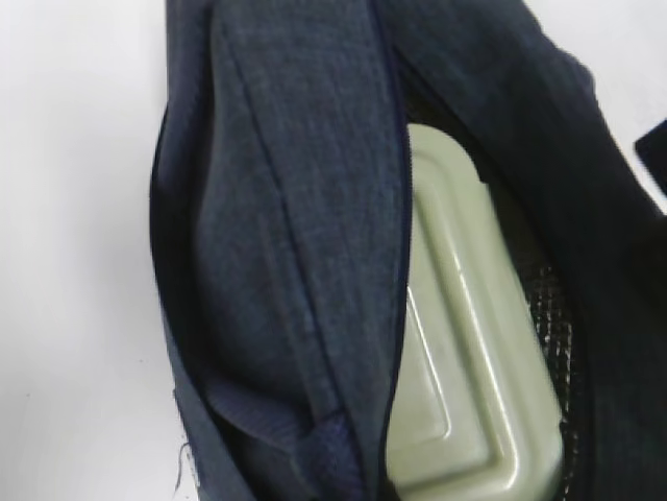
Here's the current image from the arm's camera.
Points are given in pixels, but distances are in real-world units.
### Quick check: how far is point 124,41 from point 35,41?
5.6 cm.

### Depth estimate for point 131,132, please.
33.8 cm.

### Is point 640,25 nearer to the point the photo was taken from than point 33,376?
No.

### For this image, determine the depth of point 30,483.
29.7 cm.

### Point 124,41 is how far from the camera?
34.8 cm.

### Does point 40,74 fall at a range of less than 20 cm from the camera?
No.

